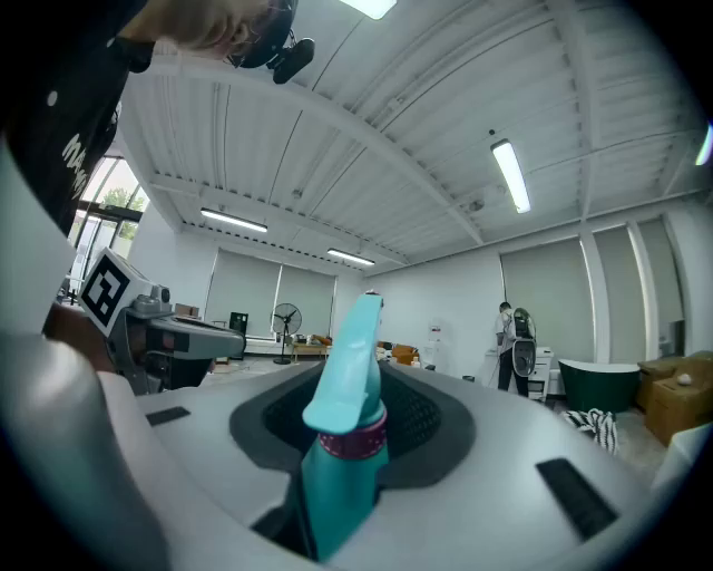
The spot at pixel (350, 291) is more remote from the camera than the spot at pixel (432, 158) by 3.87 meters.
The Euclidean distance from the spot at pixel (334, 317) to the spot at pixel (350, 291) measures 0.97 meters.
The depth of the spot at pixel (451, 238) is 3.05 meters.
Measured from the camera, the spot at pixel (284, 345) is 3.98 meters away.
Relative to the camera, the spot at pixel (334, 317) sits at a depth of 4.94 meters.
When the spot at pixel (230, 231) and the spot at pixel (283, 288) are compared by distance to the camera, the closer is the spot at pixel (230, 231).
